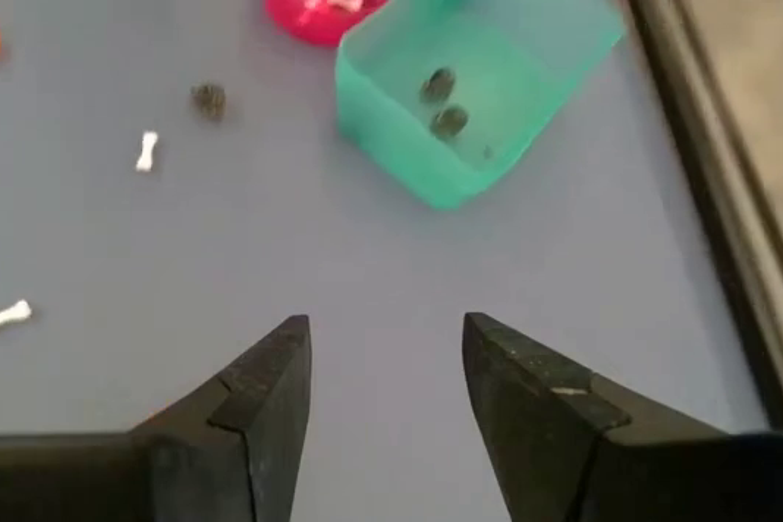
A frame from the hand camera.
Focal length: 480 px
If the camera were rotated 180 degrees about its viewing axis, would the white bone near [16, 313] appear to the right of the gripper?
yes
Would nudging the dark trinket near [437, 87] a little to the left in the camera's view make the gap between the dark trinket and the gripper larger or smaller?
smaller
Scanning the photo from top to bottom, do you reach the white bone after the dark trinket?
yes
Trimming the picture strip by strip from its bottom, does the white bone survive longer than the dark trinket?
no
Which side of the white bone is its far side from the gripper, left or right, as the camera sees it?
left
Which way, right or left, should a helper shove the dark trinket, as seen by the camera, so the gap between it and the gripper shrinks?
left
